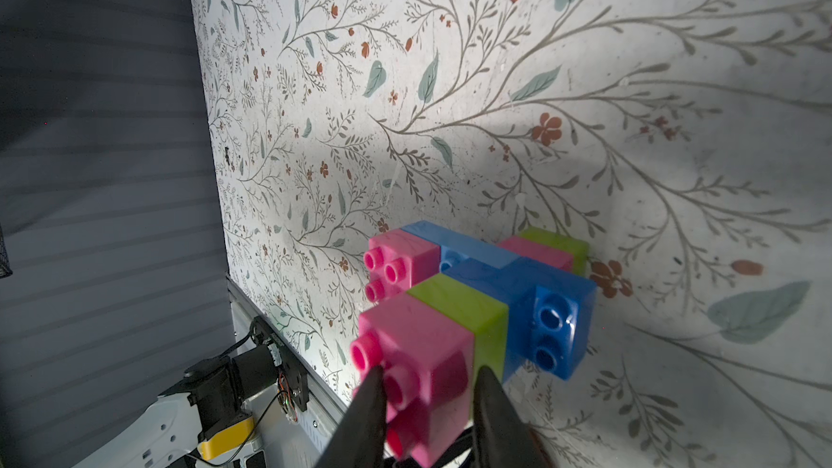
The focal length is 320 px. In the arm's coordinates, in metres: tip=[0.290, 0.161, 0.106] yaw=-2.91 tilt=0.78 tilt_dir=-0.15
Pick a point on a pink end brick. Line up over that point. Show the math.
Pink end brick: at (421, 346)
Spot straight below the gripper: (437, 383)
Offset right in the image ≈ 0.000 m
Offset up in the image ≈ 0.014 m
Image right, in the arm's axes = (cos(yaw), sin(yaw)) = (cos(-2.91), sin(-2.91)) = (-0.973, -0.230)
Image up, in the arm's axes = (-sin(yaw), cos(yaw)) = (0.230, -0.973)
Move = offset right · image right + offset up · image up = 0.000 · (-0.973, -0.230) + 0.014 · (0.230, -0.973) = (0.003, -0.014) m
Goal = tip + move = (0.290, 0.161) + (0.003, -0.014) = (0.293, 0.147) m
Distance to move = √(0.003² + (-0.014)²) = 0.014 m
Lined up before moving (within 0.02 m)? 0.014 < 0.02, so yes
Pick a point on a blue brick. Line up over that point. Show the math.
Blue brick: at (459, 247)
Spot straight below the gripper: (437, 383)
Offset right in the image ≈ -0.032 m (measured parallel to the ground, though from here the point appears right of the landing spot)
Offset up in the image ≈ 0.019 m
Image right, in the arm's axes = (cos(yaw), sin(yaw)) = (cos(-2.91), sin(-2.91)) = (-0.973, -0.230)
Image up, in the arm's axes = (-sin(yaw), cos(yaw)) = (0.230, -0.973)
Move = offset right · image right + offset up · image up = -0.032 · (-0.973, -0.230) + 0.019 · (0.230, -0.973) = (0.036, -0.011) m
Goal = tip + move = (0.290, 0.161) + (0.036, -0.011) = (0.326, 0.150) m
Distance to move = √(0.036² + (-0.011)²) = 0.038 m
Lined up before moving (within 0.02 m)? 0.038 ≥ 0.02, so no
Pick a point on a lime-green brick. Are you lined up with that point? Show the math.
Lime-green brick: at (475, 310)
Spot straight below the gripper: (437, 383)
Offset right in the image ≈ 0.001 m
Offset up in the image ≈ 0.015 m
Image right, in the arm's axes = (cos(yaw), sin(yaw)) = (cos(-2.91), sin(-2.91)) = (-0.973, -0.230)
Image up, in the arm's axes = (-sin(yaw), cos(yaw)) = (0.230, -0.973)
Move = offset right · image right + offset up · image up = 0.001 · (-0.973, -0.230) + 0.015 · (0.230, -0.973) = (0.002, -0.015) m
Goal = tip + move = (0.290, 0.161) + (0.002, -0.015) = (0.292, 0.146) m
Distance to move = √(0.002² + (-0.015)²) = 0.015 m
Lined up (within 0.02 m)? 0.015 < 0.02, so yes
